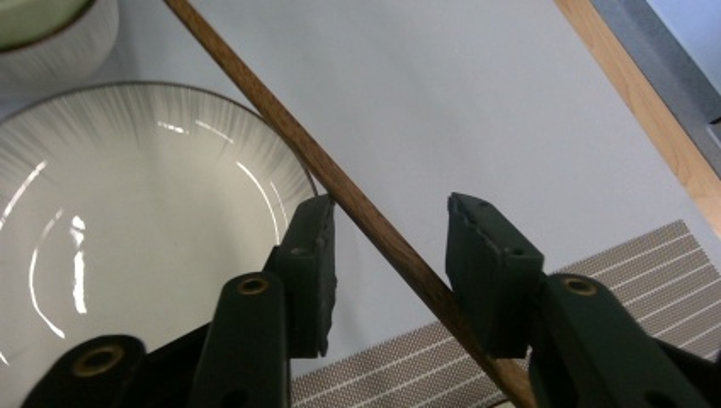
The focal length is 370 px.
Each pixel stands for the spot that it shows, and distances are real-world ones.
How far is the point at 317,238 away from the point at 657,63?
72.93 inches

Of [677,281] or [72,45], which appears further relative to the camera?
[677,281]

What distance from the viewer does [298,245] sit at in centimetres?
7.7

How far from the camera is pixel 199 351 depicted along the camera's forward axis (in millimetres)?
65

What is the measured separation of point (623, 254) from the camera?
274 millimetres

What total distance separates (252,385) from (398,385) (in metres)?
0.183

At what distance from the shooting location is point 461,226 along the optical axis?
0.300 feet

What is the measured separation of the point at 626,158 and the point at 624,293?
0.120 metres

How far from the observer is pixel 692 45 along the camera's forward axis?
1.338 m

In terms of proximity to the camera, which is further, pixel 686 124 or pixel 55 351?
pixel 686 124

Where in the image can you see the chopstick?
(340, 181)

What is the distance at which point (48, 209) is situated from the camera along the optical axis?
0.631 feet

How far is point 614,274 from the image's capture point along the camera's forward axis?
0.873ft

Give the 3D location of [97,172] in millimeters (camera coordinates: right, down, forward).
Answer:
(-145, -18, 204)

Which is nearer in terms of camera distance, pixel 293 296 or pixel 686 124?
pixel 293 296

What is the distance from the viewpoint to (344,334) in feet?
0.701

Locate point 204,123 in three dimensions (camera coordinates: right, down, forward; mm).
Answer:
(-90, -47, 216)

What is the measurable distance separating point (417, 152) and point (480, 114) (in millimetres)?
70
